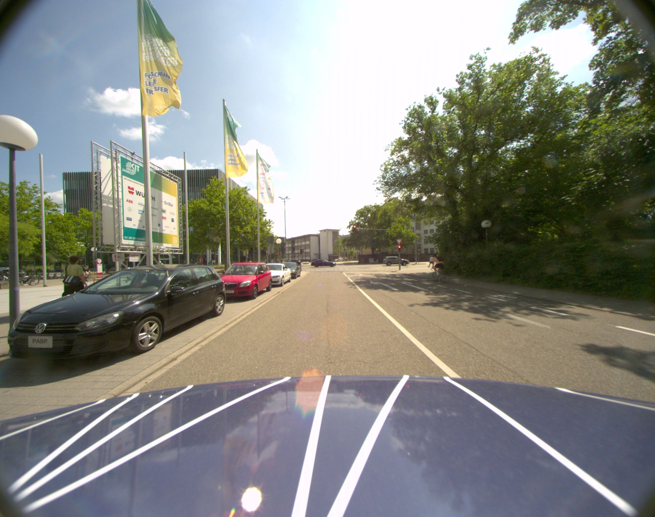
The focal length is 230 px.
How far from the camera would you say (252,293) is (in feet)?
30.1

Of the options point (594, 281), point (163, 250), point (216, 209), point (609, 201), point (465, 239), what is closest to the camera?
point (609, 201)

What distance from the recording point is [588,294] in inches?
342

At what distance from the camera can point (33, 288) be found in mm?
16769

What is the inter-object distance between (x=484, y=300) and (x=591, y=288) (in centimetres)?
388

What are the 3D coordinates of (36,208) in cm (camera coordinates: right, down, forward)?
(-3958, -716, 3108)

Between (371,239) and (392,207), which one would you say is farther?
(371,239)

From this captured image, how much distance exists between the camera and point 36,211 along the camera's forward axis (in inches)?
1240

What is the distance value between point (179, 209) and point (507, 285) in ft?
56.4

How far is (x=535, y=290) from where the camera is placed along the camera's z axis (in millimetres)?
10725

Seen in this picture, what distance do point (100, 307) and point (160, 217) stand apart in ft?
22.7

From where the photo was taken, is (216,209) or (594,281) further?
(216,209)

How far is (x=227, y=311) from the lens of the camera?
25.6 feet

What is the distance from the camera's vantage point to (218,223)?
2579 centimetres

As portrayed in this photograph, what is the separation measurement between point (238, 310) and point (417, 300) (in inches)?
261

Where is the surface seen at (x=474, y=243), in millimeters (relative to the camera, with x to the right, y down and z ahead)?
(10979, -1326, 17272)

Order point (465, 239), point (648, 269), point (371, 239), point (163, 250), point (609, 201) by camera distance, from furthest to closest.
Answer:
1. point (371, 239)
2. point (465, 239)
3. point (163, 250)
4. point (609, 201)
5. point (648, 269)

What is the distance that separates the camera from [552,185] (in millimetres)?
13286

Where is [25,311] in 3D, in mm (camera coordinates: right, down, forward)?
(-10990, 1845, 8348)

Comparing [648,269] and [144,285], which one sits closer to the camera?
[144,285]

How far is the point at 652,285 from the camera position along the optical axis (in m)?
7.04

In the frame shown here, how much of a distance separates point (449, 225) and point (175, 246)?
18.5 metres

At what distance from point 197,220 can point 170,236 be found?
1803cm
